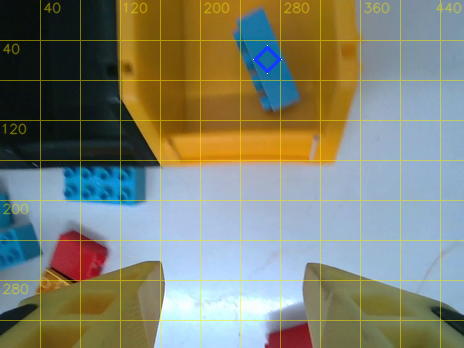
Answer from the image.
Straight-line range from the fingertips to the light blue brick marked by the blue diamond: 0.14 m.
